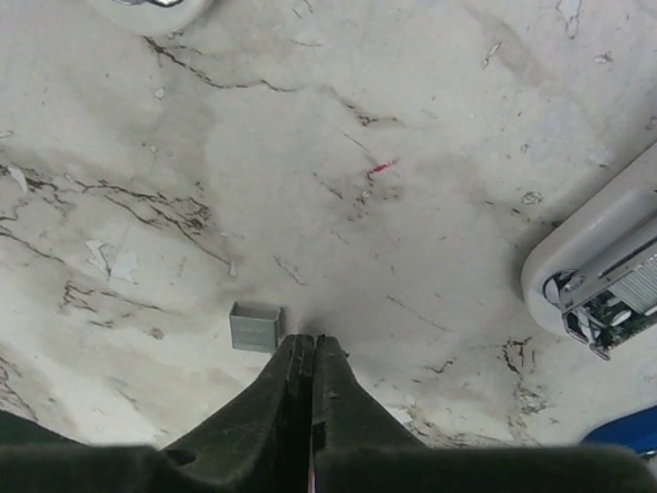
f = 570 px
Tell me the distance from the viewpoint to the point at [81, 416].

Roughly 190 mm.

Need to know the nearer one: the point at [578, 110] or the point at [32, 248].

The point at [578, 110].

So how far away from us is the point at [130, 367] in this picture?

Roughly 172 mm.

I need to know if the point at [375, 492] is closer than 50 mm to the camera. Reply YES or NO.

YES.

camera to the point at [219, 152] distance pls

Roughly 127 mm.

